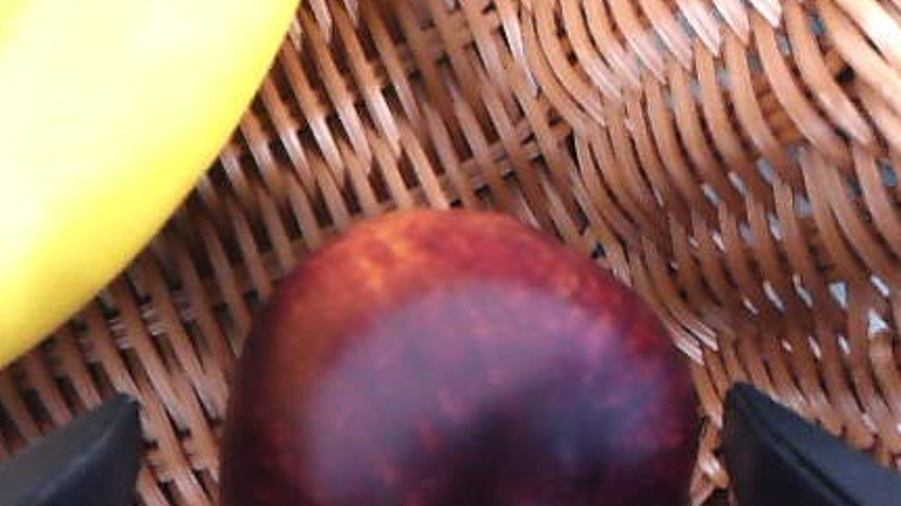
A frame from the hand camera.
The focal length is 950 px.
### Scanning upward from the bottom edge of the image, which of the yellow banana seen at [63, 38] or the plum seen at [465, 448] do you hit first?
The plum

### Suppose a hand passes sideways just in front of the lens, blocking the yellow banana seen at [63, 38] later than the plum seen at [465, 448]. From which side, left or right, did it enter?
Right

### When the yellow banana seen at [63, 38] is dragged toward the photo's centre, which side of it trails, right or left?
Left

